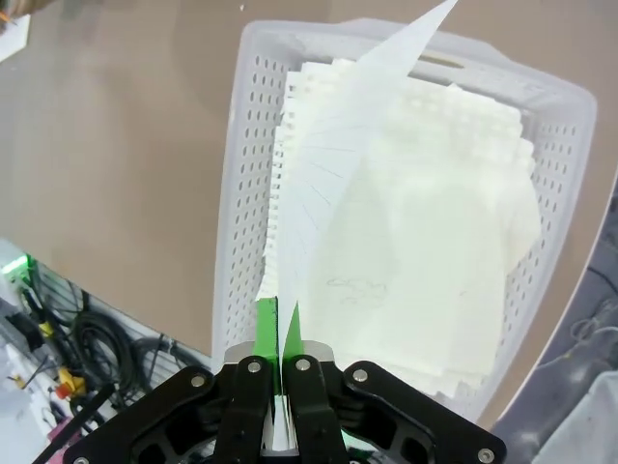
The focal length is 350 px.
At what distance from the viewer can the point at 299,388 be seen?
0.304 feet

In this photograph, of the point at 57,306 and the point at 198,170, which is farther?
the point at 57,306

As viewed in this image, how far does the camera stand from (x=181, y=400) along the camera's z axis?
0.287ft

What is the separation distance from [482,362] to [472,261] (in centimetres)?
7.7

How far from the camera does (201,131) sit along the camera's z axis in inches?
11.53

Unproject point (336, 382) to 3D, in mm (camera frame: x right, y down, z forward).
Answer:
(9, 44, 103)

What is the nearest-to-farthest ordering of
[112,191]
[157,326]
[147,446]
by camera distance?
[147,446] → [112,191] → [157,326]

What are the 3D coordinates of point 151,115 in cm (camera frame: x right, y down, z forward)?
(-15.3, -12.1, 30.4)

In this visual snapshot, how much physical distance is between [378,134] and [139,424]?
21.5 cm

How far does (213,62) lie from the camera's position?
0.27 metres

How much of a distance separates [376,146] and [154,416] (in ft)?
0.68

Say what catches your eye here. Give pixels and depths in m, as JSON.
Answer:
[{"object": "white slotted basket", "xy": [239, 203], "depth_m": 0.236}]

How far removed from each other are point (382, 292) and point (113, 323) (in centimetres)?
60.7

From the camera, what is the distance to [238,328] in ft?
0.94

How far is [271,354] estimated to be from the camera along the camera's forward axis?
11.3 centimetres

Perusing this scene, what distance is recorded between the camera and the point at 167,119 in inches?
11.79

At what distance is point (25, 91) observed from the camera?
0.36 metres

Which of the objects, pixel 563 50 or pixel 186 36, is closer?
pixel 563 50
